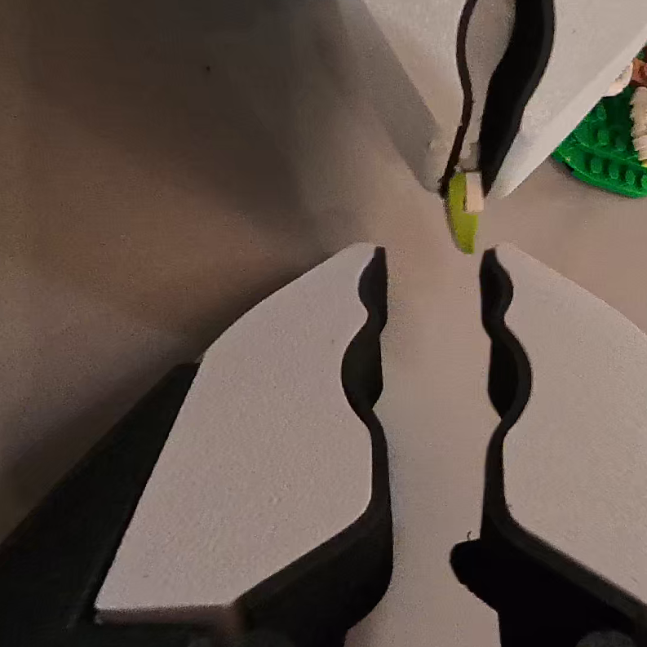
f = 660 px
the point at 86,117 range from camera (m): 0.130
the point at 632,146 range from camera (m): 0.190
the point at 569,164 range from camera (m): 0.181
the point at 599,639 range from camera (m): 0.058
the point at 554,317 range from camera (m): 0.099
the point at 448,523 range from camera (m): 0.156
